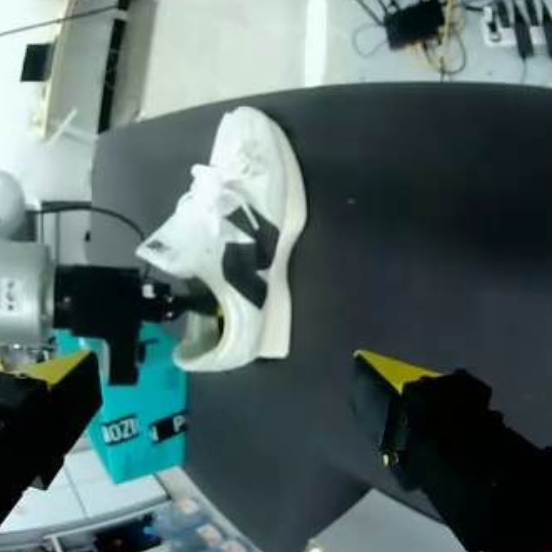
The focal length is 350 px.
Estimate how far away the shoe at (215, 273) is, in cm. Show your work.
True size: about 28.1 cm
Endpoints: (203, 371), (238, 109)
Apparent size = sqrt((238 - 203)^2 + (371 - 109)^2) = 264 px
Distance from the camera = focal length * true size / apparent size = 350 * 28.1 / 264 = 37.3 cm
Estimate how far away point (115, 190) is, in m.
0.836
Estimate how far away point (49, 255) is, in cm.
28.0
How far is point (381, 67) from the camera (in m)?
0.923
